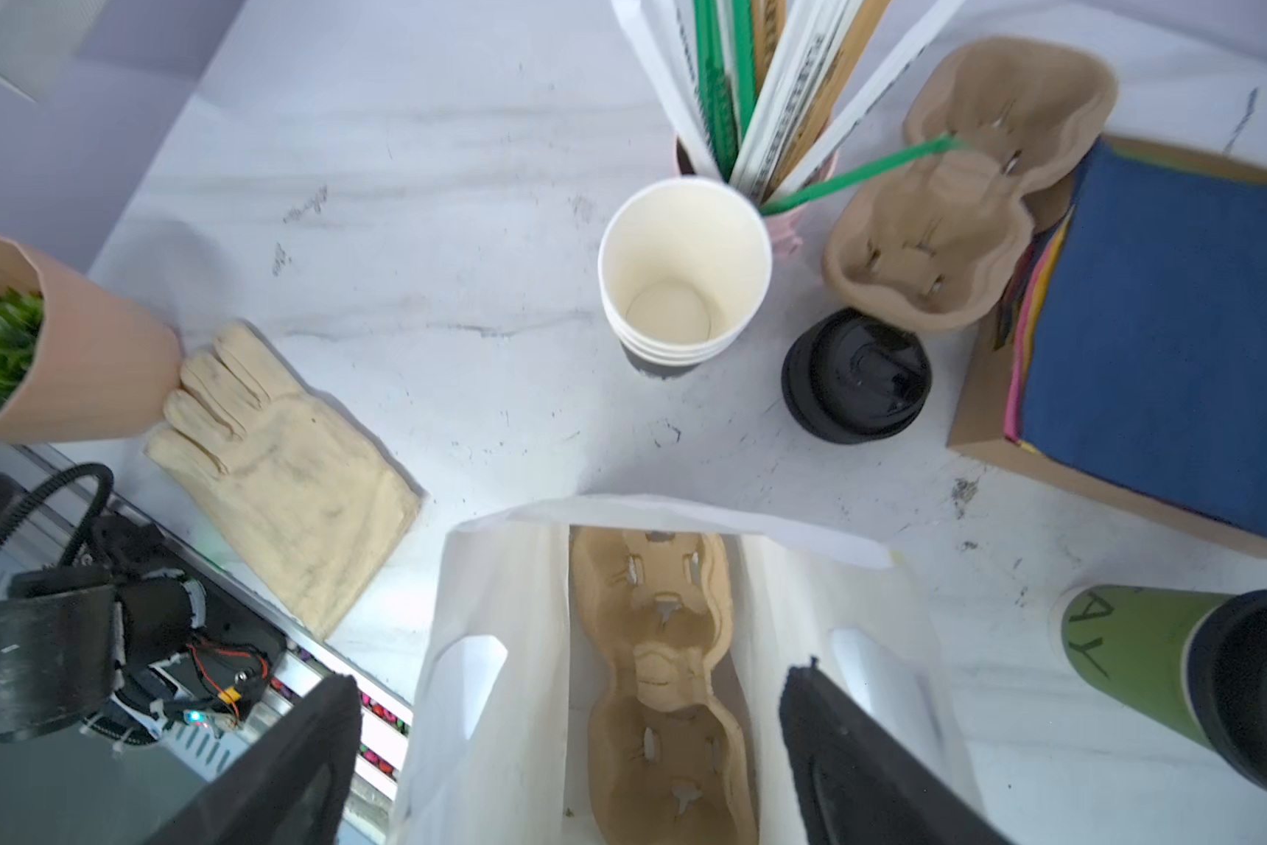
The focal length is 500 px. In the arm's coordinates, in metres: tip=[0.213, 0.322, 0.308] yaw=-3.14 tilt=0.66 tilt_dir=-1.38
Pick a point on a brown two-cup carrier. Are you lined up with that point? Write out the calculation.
Brown two-cup carrier: at (664, 674)
Where the gripper would land if it went straight down: (621, 562)
Offset right in the image ≈ 0.029 m
Offset up in the image ≈ -0.066 m
Image right, in the arm's axes = (cos(yaw), sin(yaw)) = (cos(-3.14), sin(-3.14)) = (-1.000, -0.002)
Image up, in the arm's axes = (-sin(yaw), cos(yaw)) = (0.002, -1.000)
Move = offset right · image right + offset up · image up = 0.029 · (-1.000, -0.002) + (-0.066) · (0.002, -1.000) = (-0.029, 0.066) m
Target = tip + move = (0.213, 0.322) + (-0.029, 0.066) = (0.184, 0.388) m
Length of the move = √((-0.029)² + 0.066²) = 0.072 m
Lined up (within 0.02 m)? 0.072 ≥ 0.02, so no
